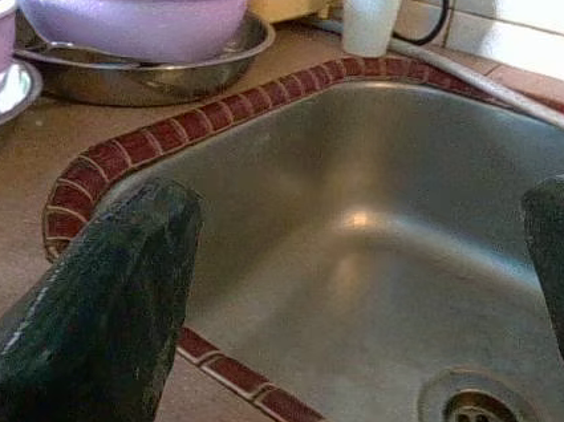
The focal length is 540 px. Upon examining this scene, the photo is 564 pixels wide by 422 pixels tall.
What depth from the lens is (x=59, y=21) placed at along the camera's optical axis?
0.911ft

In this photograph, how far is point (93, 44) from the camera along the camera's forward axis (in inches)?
11.11

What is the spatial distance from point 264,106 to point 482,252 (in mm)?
218

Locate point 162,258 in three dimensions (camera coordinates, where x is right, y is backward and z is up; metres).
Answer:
(-0.017, -0.080, -0.007)

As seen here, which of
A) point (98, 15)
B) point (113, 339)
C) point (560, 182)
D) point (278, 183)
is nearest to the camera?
point (113, 339)

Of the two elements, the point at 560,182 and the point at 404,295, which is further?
the point at 404,295

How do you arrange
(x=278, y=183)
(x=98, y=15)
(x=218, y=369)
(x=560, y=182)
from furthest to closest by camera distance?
(x=278, y=183) > (x=98, y=15) > (x=218, y=369) > (x=560, y=182)

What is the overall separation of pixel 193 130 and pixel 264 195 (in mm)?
91

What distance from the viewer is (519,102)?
0.37 metres

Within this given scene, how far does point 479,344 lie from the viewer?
0.38 meters

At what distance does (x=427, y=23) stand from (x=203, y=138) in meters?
0.26

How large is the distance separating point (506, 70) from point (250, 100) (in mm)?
231

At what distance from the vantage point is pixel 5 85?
241 mm

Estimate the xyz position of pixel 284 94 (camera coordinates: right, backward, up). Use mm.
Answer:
(2, -359, 79)

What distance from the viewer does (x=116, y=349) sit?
0.07 metres

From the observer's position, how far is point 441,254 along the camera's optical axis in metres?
0.44

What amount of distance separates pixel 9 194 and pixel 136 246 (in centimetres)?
17.3

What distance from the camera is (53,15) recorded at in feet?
0.91

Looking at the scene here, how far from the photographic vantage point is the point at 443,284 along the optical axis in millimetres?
426

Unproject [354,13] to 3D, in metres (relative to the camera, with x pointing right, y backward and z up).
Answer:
(0.057, -0.404, 0.154)

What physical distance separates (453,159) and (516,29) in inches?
5.16

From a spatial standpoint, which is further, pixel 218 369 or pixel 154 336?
pixel 218 369

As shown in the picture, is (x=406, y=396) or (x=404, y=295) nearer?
(x=406, y=396)
